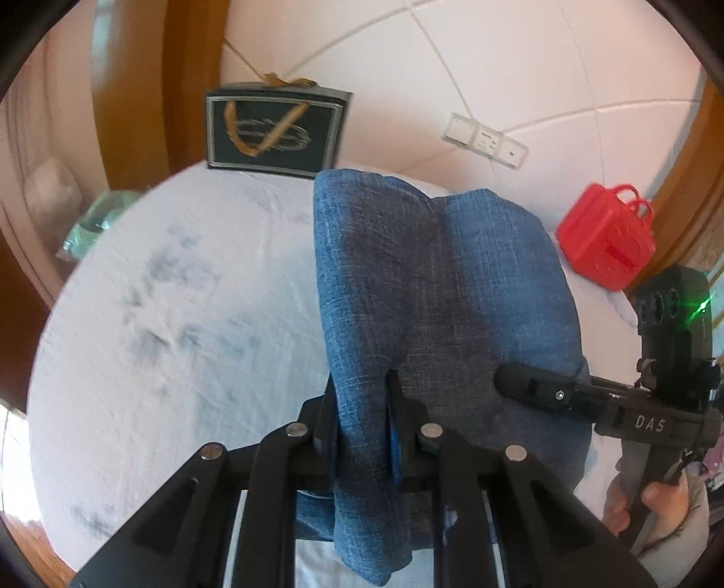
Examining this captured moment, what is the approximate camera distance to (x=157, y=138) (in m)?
0.520

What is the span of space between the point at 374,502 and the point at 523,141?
954mm

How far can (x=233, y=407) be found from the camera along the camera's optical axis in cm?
26.5

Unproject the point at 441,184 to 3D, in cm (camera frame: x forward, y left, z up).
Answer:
(82.3, -26.2, 38.2)

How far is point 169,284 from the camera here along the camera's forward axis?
0.335 meters

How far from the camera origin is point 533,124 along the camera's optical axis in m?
0.598

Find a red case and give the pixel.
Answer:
(607, 244)

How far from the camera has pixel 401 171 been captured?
0.808 metres

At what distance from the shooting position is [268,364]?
1.005 ft

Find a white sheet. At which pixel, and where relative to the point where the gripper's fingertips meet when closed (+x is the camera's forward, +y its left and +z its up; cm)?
(181, 317), offset (18.1, 23.8, 1.4)

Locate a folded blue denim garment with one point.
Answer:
(435, 290)

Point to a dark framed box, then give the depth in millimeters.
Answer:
[276,131], 469 millimeters

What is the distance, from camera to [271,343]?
323 millimetres

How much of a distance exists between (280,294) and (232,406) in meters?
0.164

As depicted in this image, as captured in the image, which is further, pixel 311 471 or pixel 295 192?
pixel 295 192

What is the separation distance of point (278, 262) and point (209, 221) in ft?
0.552

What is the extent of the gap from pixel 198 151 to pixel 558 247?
1.122 meters

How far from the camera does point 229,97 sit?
0.399m

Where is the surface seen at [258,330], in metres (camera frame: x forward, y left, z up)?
(0.330, 0.129, -0.036)

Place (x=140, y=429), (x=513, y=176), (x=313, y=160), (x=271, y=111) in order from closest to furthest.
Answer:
1. (x=140, y=429)
2. (x=271, y=111)
3. (x=313, y=160)
4. (x=513, y=176)

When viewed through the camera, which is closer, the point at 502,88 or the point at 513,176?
the point at 502,88
